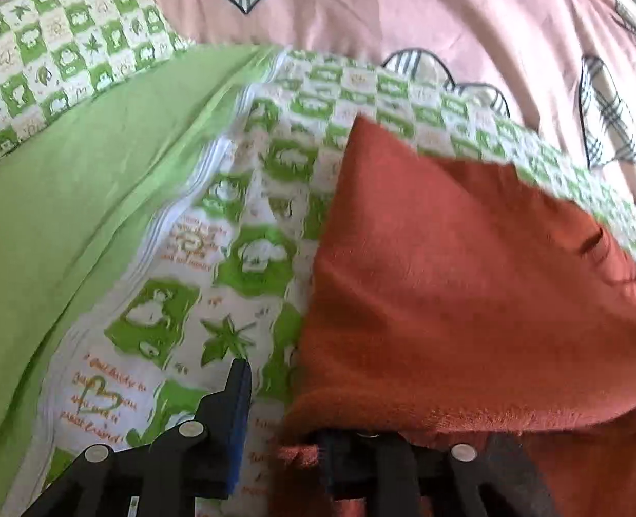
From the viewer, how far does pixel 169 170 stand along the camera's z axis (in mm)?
211

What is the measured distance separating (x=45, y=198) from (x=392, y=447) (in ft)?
0.95

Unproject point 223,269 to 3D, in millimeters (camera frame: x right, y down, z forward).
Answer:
(-50, 5, 165)

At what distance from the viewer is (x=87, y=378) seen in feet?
0.34

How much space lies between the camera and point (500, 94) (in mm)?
365

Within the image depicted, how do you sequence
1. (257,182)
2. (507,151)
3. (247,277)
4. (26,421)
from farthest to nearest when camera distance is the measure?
(507,151) → (257,182) → (247,277) → (26,421)

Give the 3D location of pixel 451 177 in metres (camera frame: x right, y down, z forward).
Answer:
(0.113, -0.069, 0.245)

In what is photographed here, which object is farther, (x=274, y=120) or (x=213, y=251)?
(x=274, y=120)

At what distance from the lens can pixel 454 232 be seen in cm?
19.0

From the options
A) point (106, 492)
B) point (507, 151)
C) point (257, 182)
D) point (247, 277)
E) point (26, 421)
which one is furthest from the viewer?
point (507, 151)

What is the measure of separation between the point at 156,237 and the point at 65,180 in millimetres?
133

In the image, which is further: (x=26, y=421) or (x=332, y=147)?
(x=332, y=147)

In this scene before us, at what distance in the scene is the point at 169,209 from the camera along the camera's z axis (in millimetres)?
187

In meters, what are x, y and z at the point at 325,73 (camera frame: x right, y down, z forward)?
(0.016, -0.231, 0.350)

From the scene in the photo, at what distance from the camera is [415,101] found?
338mm

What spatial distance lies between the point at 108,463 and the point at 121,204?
17.5 cm

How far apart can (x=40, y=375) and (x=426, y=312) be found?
0.610 ft

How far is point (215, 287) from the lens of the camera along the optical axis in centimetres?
15.6

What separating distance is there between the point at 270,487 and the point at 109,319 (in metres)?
0.11

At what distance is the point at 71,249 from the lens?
15.7 centimetres

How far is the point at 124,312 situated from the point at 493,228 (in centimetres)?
24.6

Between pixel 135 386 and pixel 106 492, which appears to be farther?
pixel 135 386

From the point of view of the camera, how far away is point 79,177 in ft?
0.67
